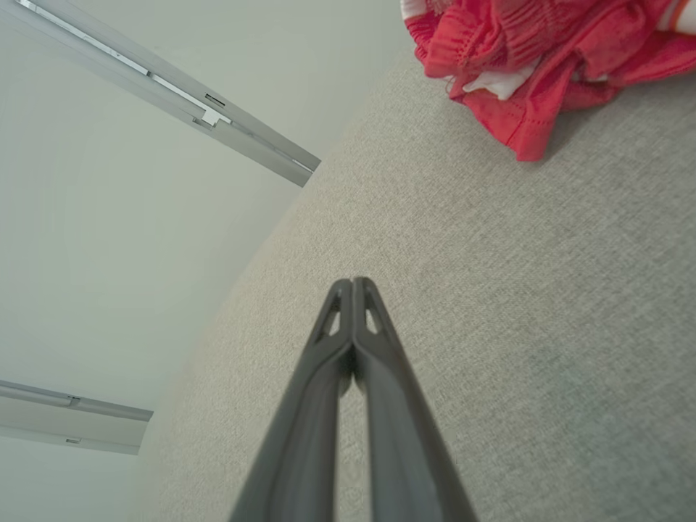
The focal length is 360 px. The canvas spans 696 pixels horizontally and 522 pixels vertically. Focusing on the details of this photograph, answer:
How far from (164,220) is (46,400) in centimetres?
73.3

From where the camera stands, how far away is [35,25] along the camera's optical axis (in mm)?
474

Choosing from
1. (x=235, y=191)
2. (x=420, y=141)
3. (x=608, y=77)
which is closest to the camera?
(x=608, y=77)

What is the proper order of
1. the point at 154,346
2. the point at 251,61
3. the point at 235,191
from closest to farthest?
the point at 251,61 < the point at 235,191 < the point at 154,346

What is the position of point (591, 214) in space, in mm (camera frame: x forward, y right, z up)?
(137, 93, 18)

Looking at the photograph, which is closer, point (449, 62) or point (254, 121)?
point (449, 62)

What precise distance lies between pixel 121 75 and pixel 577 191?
2.141 feet

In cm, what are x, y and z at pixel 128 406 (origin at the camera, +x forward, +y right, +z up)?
(106.0, -67.0, -44.5)

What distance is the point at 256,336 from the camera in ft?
1.11

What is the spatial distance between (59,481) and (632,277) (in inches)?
49.49

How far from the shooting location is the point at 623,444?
107 mm

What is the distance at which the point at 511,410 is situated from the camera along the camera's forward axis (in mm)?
135

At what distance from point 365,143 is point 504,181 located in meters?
0.16

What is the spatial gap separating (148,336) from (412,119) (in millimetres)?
898

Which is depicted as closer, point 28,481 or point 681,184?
point 681,184

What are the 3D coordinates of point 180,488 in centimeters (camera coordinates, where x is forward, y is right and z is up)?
(34.6, -16.7, -22.7)

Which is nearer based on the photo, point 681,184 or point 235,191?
point 681,184

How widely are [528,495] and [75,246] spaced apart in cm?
85.8

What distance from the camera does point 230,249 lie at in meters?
0.79

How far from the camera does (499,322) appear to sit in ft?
0.49

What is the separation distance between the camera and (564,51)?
13.2 cm

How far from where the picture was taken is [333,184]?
1.087ft

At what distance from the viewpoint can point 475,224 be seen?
0.581ft
